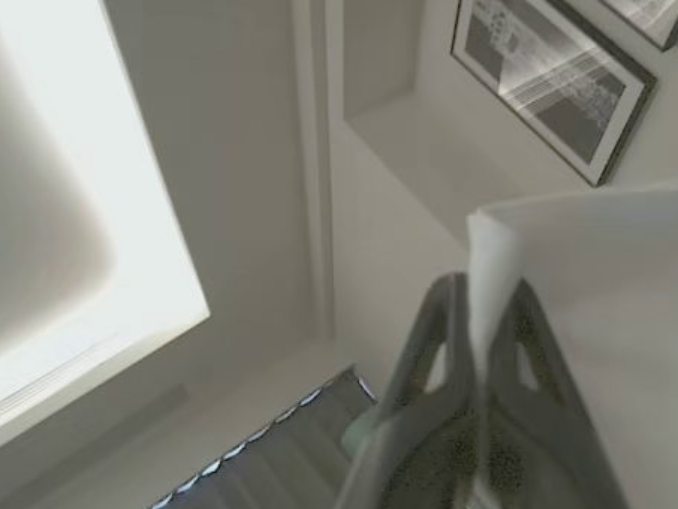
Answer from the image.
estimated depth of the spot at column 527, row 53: 1.97 m
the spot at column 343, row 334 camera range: 3.88 m
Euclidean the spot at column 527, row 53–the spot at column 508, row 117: 0.28 m
